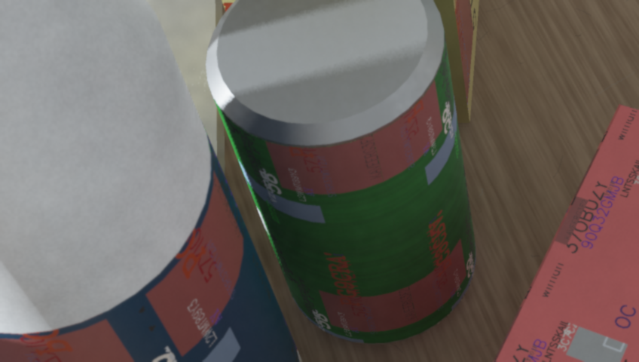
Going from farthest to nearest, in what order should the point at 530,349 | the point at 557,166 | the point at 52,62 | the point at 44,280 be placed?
the point at 557,166, the point at 530,349, the point at 44,280, the point at 52,62

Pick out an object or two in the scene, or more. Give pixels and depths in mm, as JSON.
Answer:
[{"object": "can", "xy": [350, 157], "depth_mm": 337}]

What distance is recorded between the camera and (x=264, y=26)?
35.2 centimetres

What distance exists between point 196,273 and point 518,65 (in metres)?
0.227

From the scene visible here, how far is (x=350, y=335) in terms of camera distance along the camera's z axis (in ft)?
1.382

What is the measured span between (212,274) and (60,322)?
0.040 meters

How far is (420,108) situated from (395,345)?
11.6 centimetres

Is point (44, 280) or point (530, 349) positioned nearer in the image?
point (44, 280)

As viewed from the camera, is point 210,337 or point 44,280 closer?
point 44,280

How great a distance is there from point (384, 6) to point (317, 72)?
2.7 centimetres

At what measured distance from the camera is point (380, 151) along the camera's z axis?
1.111 ft

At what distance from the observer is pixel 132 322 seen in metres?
0.284

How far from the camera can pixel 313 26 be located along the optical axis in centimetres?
34.9

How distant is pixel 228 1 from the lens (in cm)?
43.2

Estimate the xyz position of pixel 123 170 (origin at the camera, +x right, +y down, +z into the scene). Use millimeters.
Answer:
(-39, -2, 252)

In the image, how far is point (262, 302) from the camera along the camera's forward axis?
337mm

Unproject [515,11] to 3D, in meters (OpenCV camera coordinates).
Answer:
(0.076, -0.066, 0.499)

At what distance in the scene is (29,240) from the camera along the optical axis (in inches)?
9.80
